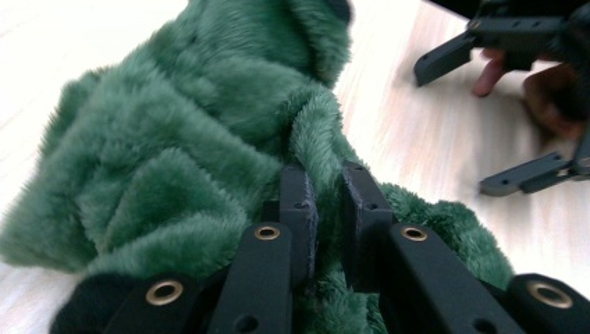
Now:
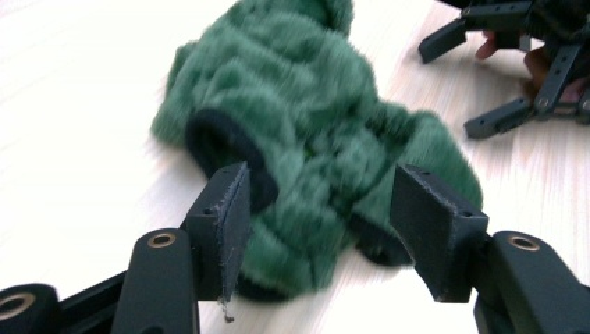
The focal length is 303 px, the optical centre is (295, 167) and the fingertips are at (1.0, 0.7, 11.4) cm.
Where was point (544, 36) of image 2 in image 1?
[582, 69]
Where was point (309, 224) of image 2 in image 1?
out of view
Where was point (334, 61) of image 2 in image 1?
[320, 149]
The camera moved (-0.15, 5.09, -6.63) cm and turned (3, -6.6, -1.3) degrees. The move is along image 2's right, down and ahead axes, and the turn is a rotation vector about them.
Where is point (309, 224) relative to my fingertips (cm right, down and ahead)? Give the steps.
Same point in image 1: out of view, so can't triangulate
Depth by eye ≈ 14.1 cm
Right of the camera = (x − centre x) × depth ÷ focal length = (309 − 295) × 14.1 ÷ 303 = 0.7 cm
Down from the camera = (y − centre y) × depth ÷ focal length = (224 − 167) × 14.1 ÷ 303 = 2.7 cm
Offset = (right, down, depth) − fingertips = (0.7, 2.7, 14.1) − (1.0, 0.7, 11.4) = (-0.3, 2.0, 2.7) cm
If I closed now, would that point be between the fingertips? no
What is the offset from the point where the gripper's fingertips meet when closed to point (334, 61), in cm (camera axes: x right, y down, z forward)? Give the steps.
Same point in image 1: (320, 149)
Lens distortion: small
With the camera's turn undone = (320, 149) rotated by (-3, 6.6, 1.3) degrees = (356, 166)
Shift in y = 166 − 61 = 105 px
Pixels from centre = 166 − 167 = -1 px
Depth = (focal length × move down − pixels from centre × move ahead) ÷ shift = (303 × 5.09 − (-1) × (-6.63)) ÷ 105 = (1542.27 − 6.63) ÷ 105 = 1535.64 ÷ 105 = 14.6 cm
Right of the camera = (x − centre x) × depth ÷ focal length = (334 − 295) × 14.6 ÷ 303 = 1.9 cm
Down from the camera = (y − centre y) × depth ÷ focal length = (61 − 167) × 14.6 ÷ 303 = -5.1 cm
Offset = (right, down, depth) − fingertips = (1.9, -5.1, 14.6) − (1.0, 0.7, 11.4) = (0.9, -5.8, 3.2) cm
If I closed now, would that point be between the fingertips? no
